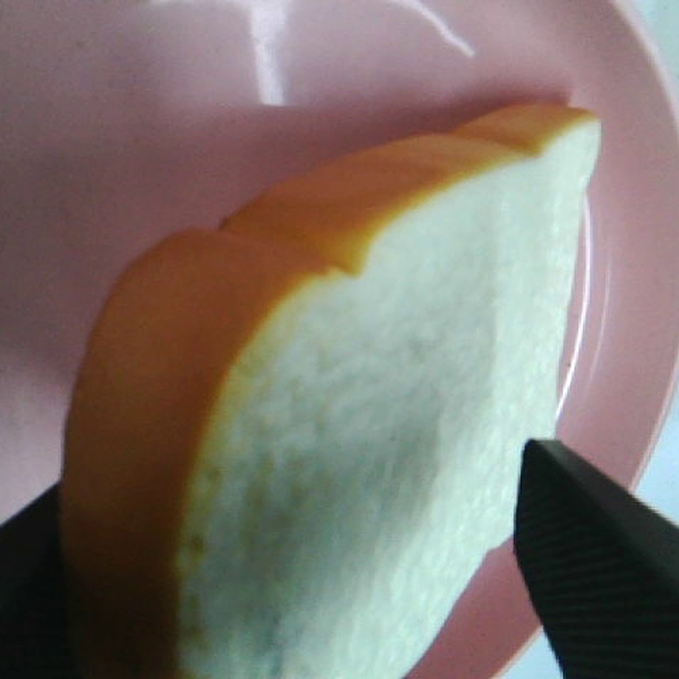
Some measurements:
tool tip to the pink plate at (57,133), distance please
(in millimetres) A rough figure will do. approx. 76 mm
